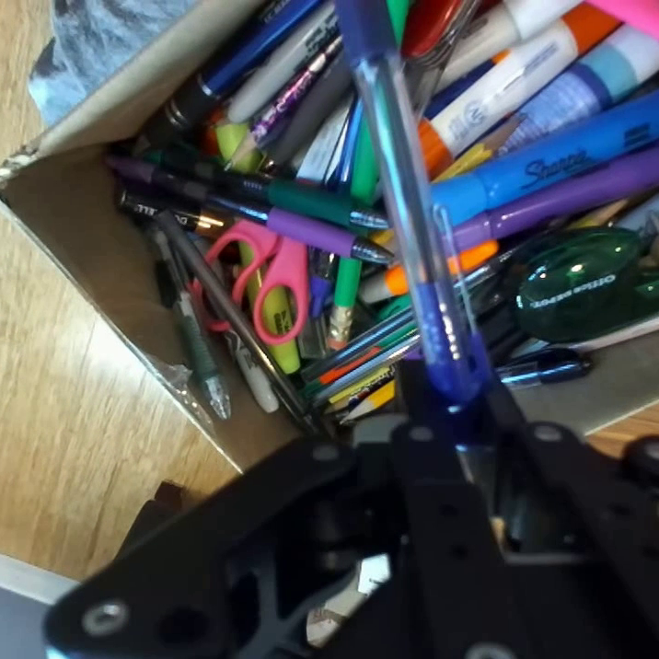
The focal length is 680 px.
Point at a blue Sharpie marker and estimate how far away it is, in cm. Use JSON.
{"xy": [564, 152], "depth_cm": 24.9}
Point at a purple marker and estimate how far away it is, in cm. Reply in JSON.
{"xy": [582, 190], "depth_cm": 26.2}
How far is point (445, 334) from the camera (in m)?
0.15
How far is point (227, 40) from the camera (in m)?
0.25
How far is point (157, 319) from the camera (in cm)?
28.2
